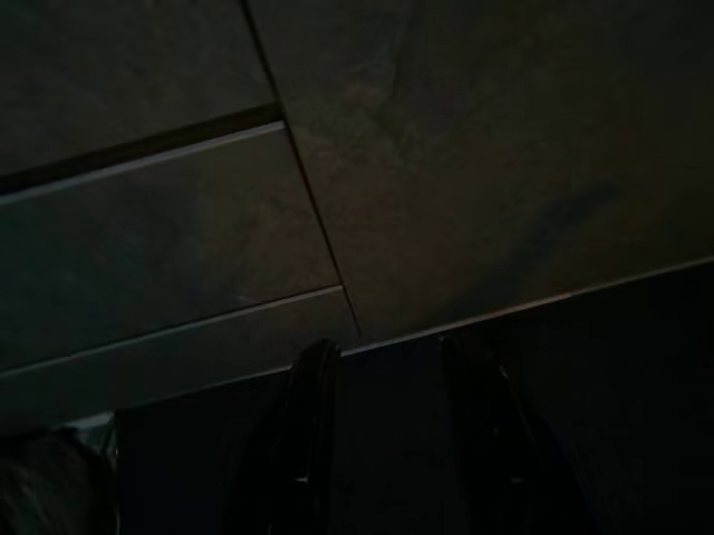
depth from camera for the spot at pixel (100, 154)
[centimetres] 25.4cm
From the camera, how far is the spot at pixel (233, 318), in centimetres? 49.8cm
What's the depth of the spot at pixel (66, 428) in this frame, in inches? 30.4in
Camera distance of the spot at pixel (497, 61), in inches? 10.2in
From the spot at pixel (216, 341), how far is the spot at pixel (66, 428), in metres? 0.442m
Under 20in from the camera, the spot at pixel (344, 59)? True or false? True
